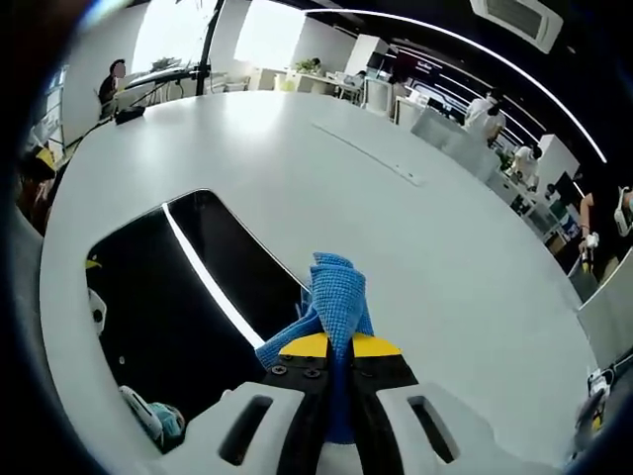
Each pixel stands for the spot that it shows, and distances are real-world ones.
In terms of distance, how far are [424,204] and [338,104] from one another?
0.77 metres

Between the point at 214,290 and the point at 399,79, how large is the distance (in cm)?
238.7

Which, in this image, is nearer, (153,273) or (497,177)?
(153,273)

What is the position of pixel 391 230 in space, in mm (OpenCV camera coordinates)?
(73, -12, 237)

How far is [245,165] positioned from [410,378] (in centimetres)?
27.3

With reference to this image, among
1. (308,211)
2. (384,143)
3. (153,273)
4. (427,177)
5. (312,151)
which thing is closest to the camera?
(153,273)

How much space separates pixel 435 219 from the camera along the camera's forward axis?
0.30 meters

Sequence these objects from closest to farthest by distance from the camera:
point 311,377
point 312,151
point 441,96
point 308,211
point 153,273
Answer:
point 311,377 → point 153,273 → point 308,211 → point 312,151 → point 441,96

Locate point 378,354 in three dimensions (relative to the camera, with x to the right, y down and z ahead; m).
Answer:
(0.022, 0.050, 0.080)

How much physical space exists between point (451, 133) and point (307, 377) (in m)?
1.07

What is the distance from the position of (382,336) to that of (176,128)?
18.61 inches

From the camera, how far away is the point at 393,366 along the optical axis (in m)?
0.07

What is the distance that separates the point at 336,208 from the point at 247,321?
0.512 feet

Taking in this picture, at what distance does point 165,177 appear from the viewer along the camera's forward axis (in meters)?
0.19

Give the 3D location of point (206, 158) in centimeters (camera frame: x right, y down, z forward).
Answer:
(-16.7, -11.2, 23.3)

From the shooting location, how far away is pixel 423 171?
0.45 meters

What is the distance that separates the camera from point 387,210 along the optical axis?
0.27 metres

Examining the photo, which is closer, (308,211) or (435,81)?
(308,211)

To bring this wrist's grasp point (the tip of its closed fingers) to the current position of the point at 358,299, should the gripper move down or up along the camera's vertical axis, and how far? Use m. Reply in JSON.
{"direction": "up", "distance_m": 0.024}

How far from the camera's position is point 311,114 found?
530 mm

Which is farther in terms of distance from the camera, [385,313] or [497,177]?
[497,177]

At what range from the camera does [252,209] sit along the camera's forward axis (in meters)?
0.19

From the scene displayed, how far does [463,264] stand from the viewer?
0.785 ft

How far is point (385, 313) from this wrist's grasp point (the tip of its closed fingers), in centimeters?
4.5

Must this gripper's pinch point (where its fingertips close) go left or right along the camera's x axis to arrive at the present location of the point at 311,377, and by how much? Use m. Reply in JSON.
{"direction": "left", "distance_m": 0.018}

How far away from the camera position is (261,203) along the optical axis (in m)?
0.20

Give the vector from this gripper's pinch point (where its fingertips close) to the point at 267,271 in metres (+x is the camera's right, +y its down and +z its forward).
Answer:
(-0.057, -0.033, 0.021)
